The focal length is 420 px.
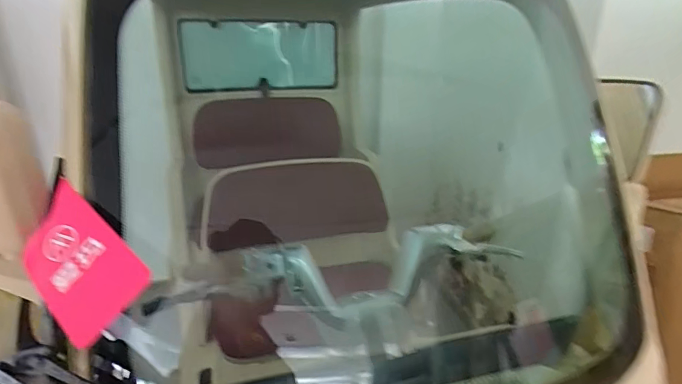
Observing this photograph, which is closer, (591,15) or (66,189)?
(66,189)

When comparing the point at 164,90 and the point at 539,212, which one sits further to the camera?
the point at 164,90

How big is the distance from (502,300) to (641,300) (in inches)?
50.05

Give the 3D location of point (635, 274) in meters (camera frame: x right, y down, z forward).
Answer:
(0.474, 0.132, 0.676)

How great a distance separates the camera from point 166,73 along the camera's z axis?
197.8 cm

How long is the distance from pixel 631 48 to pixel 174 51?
74.80 inches

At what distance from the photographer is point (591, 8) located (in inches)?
48.30

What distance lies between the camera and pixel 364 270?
156.9 centimetres

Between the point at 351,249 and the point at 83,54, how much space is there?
45.66 inches

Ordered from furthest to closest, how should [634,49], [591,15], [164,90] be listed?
[164,90] → [634,49] → [591,15]

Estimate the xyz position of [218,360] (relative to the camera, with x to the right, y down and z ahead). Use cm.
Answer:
(-38.7, 53.2, 132.5)

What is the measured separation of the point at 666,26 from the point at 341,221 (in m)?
1.286

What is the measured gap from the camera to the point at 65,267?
46.1 cm

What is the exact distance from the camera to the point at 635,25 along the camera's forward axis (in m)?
1.343

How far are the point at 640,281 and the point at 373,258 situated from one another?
95.6 centimetres

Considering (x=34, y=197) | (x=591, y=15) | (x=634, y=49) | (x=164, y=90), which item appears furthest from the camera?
(x=164, y=90)

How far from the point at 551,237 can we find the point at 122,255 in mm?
1388

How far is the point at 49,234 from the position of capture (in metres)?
0.480

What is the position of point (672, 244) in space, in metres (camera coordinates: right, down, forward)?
(0.977, 0.154, 1.239)

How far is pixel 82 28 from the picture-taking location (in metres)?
0.554

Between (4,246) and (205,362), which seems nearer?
(4,246)

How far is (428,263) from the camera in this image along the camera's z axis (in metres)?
0.834

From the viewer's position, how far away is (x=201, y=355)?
1319 mm
